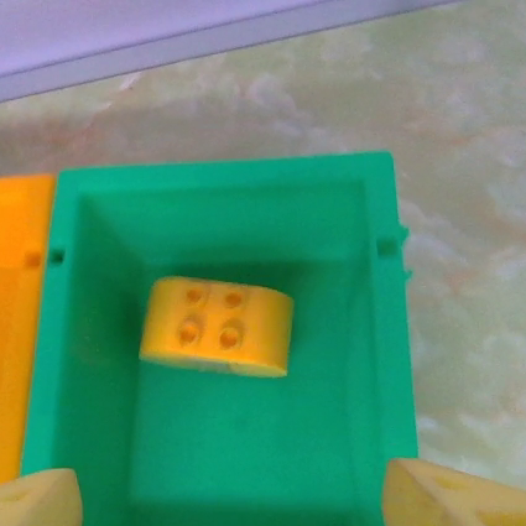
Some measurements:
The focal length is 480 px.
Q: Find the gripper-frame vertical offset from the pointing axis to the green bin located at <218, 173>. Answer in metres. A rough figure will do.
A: Move the gripper 0.04 metres up.
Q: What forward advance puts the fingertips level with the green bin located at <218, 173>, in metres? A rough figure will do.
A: About 0.10 metres, forward only.
